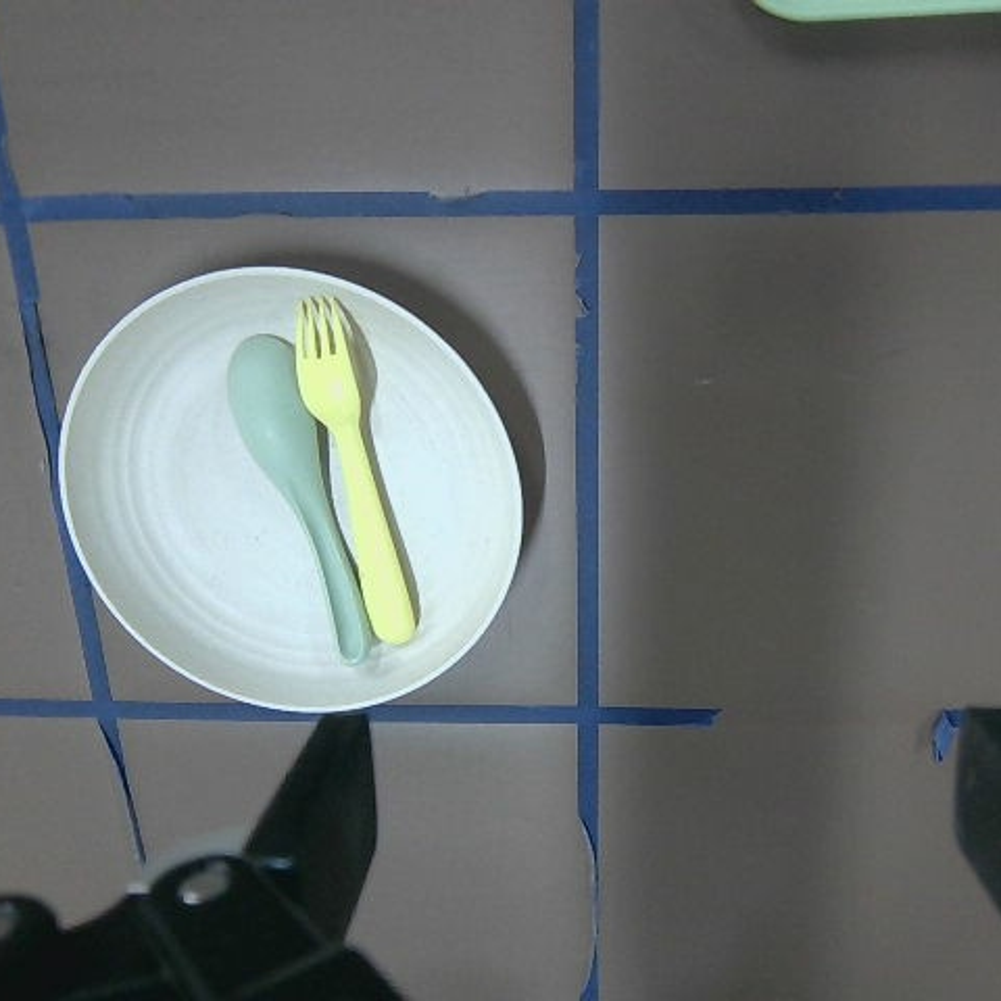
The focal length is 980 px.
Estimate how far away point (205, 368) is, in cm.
41.7
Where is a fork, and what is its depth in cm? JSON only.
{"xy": [328, 374], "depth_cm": 40.2}
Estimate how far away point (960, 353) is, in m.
0.409
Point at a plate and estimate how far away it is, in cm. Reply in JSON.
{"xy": [192, 547], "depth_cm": 44.4}
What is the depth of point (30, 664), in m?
0.476
